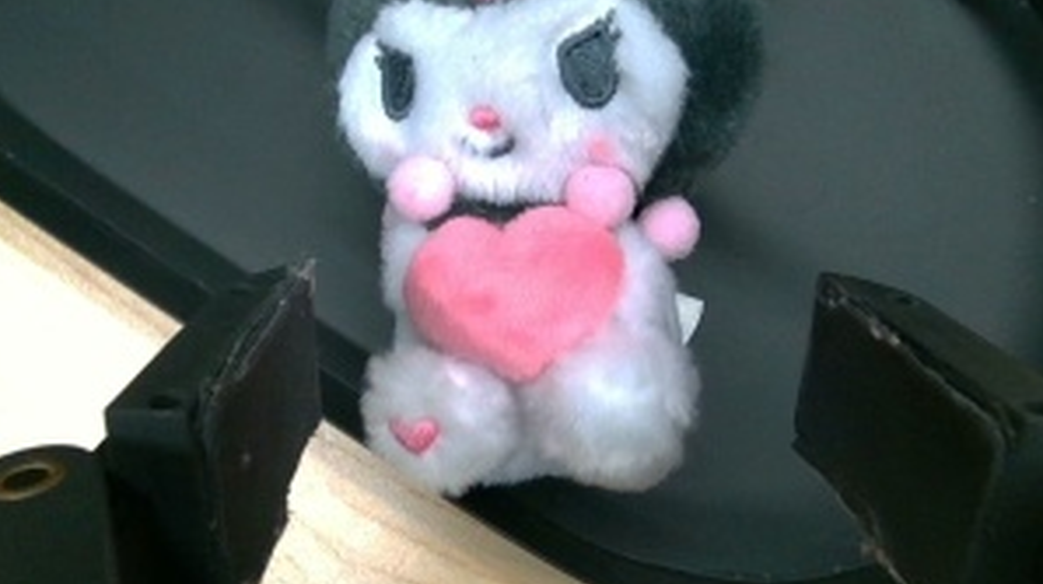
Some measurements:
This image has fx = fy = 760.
**Tell me the x, y and z of the small plush toy as seen from the camera, in centimetres, with x right, y down, z forward.**
(0.7, -3.7, 11.2)

**where is the pink heart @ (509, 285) relative to the camera? answer as x, y, z in centimetres, using x right, y down, z forward.**
(0.2, -0.2, 10.6)

